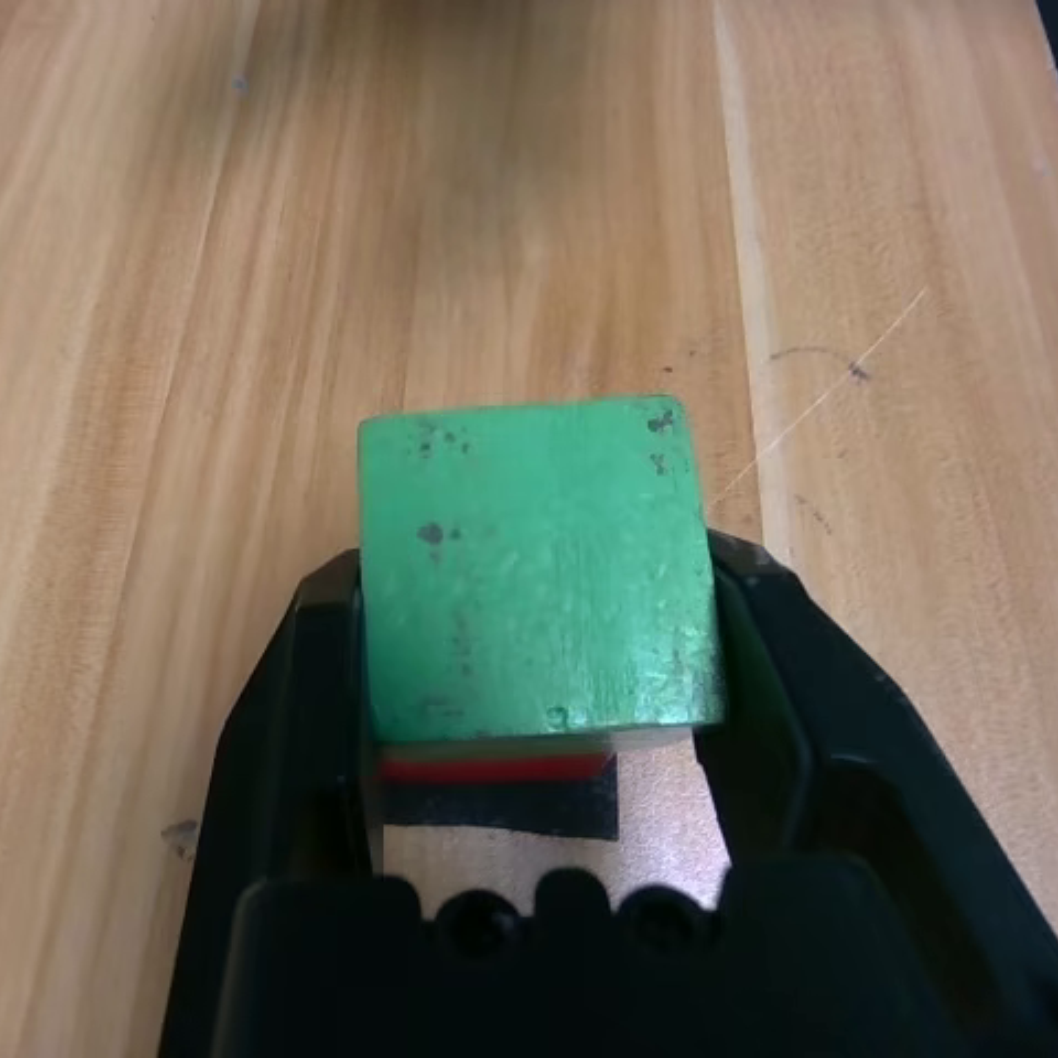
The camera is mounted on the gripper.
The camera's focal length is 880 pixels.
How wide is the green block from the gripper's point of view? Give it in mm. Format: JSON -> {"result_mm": 40}
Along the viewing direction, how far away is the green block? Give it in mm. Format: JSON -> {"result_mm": 100}
